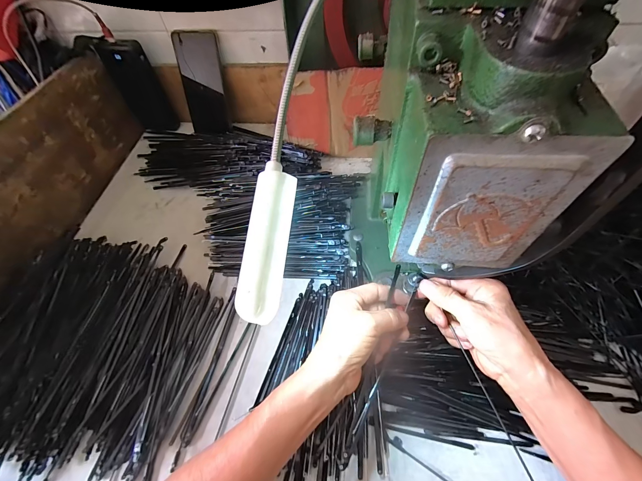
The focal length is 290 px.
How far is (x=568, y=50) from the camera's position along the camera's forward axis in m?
0.126

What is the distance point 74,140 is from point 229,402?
1.497 feet

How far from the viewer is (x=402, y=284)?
1.101ft

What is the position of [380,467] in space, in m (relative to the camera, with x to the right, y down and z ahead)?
(0.055, 0.211, 0.273)

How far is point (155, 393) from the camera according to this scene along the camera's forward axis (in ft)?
1.017

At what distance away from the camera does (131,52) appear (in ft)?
1.524

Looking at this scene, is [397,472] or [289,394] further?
[397,472]

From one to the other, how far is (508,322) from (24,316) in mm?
503

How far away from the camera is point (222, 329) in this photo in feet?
1.177

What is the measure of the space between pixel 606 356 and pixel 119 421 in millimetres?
520

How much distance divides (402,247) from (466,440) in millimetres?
218

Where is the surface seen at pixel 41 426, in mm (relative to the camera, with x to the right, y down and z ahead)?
(-265, 177, 277)

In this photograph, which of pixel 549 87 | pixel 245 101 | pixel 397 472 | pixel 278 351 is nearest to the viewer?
pixel 549 87

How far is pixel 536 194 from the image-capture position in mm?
156

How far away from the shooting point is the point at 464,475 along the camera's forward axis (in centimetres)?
27.2

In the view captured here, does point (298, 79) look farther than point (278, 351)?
Yes

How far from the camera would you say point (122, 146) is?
0.544 meters

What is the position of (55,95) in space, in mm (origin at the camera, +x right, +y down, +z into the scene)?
(-383, -210, 422)

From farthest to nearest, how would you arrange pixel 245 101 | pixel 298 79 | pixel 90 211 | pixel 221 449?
1. pixel 245 101
2. pixel 90 211
3. pixel 298 79
4. pixel 221 449

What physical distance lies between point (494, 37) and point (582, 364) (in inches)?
13.92

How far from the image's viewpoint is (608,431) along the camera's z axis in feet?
0.711

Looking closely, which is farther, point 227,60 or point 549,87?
point 227,60

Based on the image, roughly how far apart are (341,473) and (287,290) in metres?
0.197
